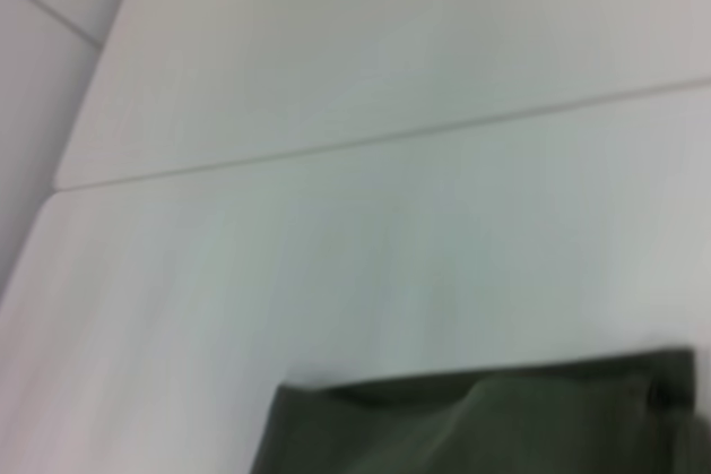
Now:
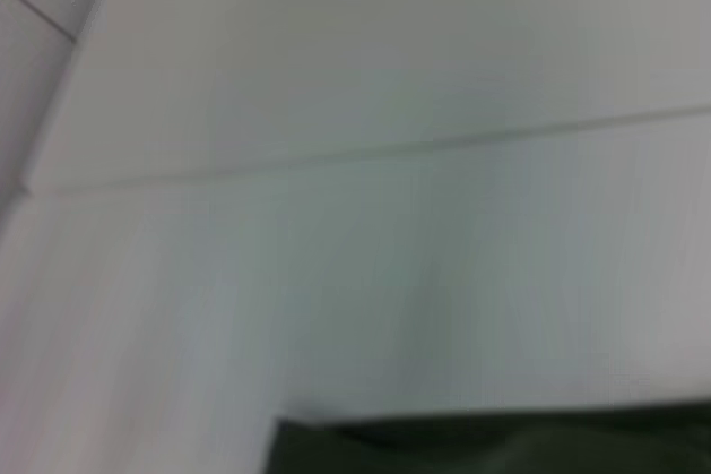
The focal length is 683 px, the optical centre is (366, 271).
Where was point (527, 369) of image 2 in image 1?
[497, 332]
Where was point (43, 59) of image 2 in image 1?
[71, 65]
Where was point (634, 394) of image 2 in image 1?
[586, 349]
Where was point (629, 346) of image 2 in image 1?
[583, 308]
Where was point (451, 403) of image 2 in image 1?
[432, 365]
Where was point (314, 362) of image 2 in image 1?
[316, 334]
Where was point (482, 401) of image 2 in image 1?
[458, 361]
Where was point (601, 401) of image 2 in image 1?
[559, 357]
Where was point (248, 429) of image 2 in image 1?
[259, 396]
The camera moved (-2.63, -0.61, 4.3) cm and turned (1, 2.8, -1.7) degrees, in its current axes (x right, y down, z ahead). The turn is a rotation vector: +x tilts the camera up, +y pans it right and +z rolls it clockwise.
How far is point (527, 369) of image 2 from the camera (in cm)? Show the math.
Match in image 1: (497, 332)
Lens distortion: small
Without the rotation = (497, 332) rotated by (-1, -2.8, 1.7) degrees = (461, 347)
Shift in x = 461 - 527 = -66 px
Pixels from centre = 461 - 366 = 95 px
Depth = (focal length * move right - pixels from centre * move ahead) / shift = (683 * (-2.63) - 95 * 4.3) / (-66) = (-1796.29 - 408.5) / (-66) = -2204.79 / (-66) = 33.4 cm
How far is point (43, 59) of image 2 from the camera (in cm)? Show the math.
Match in image 1: (71, 65)
Lens distortion: small
Without the rotation = (71, 65) rotated by (-1, -2.8, 1.7) degrees = (38, 64)
Shift in x = 38 - 43 = -5 px, too small to triangulate
Depth ~ 81.3 cm
